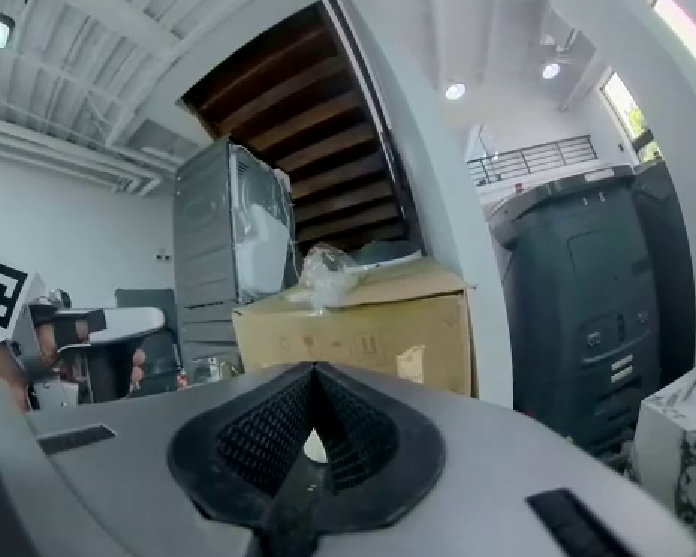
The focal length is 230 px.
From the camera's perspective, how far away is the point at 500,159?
2.757 m

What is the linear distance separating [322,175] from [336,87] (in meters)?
0.771

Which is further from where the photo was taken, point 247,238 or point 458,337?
point 247,238

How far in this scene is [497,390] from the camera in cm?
52.7

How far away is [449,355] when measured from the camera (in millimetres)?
369

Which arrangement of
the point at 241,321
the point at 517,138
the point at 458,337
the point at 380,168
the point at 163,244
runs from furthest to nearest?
the point at 517,138, the point at 163,244, the point at 380,168, the point at 241,321, the point at 458,337

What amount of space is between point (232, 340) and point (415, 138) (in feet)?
3.474

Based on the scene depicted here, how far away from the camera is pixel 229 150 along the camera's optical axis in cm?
89.6

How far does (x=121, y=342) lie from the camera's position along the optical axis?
14.3 cm

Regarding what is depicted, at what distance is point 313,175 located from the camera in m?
1.923

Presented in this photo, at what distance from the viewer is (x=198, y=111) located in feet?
4.080

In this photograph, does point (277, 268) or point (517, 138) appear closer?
point (277, 268)

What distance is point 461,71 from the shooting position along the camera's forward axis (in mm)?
1913

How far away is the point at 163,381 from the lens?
1.686 meters

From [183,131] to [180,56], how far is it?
693mm

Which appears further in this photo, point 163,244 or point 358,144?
point 163,244

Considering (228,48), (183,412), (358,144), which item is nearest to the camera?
(183,412)

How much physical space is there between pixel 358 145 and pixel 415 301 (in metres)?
1.667

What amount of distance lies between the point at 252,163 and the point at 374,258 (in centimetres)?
90.1

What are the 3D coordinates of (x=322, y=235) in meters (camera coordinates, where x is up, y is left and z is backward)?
(0.456, 0.271, -2.380)

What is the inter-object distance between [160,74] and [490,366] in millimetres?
2180

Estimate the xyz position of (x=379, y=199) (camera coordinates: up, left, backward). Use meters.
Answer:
(0.740, -0.309, -2.063)

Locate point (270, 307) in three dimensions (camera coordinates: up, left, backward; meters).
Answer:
(-0.076, 0.194, -0.549)
